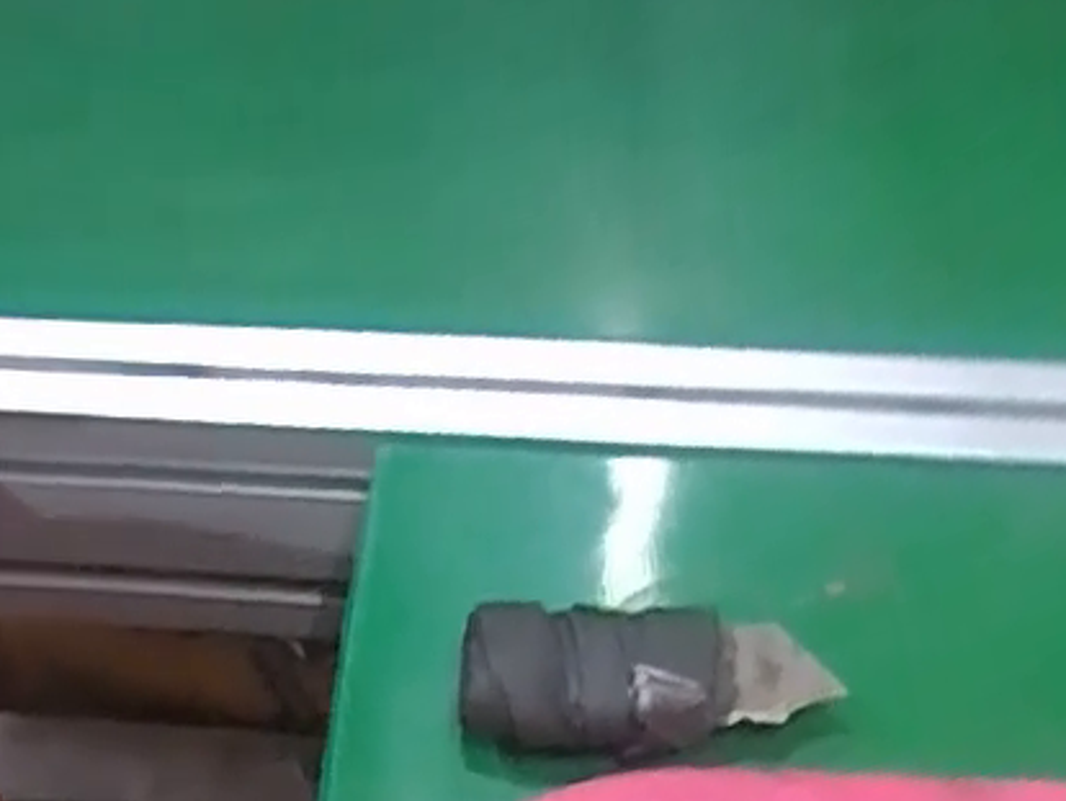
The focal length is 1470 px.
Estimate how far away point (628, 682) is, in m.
0.281
